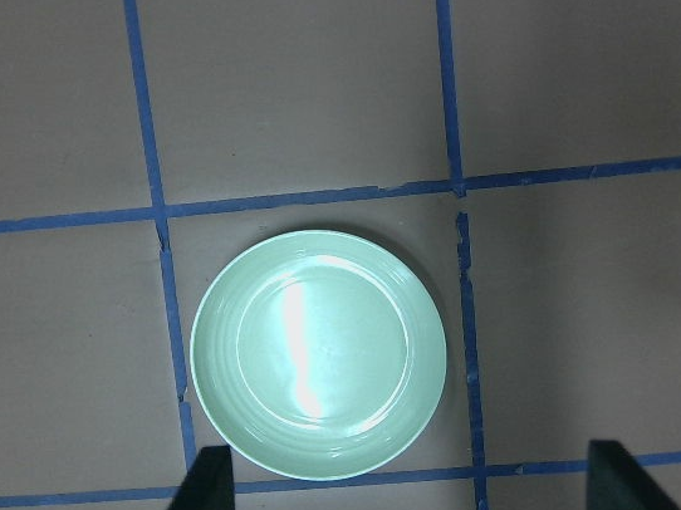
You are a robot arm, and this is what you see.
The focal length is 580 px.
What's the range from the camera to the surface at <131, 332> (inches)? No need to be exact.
I'd estimate 20 in.

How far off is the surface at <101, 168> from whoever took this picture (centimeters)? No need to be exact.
Around 48 cm.

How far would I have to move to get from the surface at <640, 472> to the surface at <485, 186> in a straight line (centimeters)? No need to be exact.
About 35 cm.

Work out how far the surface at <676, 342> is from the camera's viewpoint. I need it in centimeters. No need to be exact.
Close to 46 cm.

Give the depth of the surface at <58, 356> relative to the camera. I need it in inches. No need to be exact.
The depth is 20 in.

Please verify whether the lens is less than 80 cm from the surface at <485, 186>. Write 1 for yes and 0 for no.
1

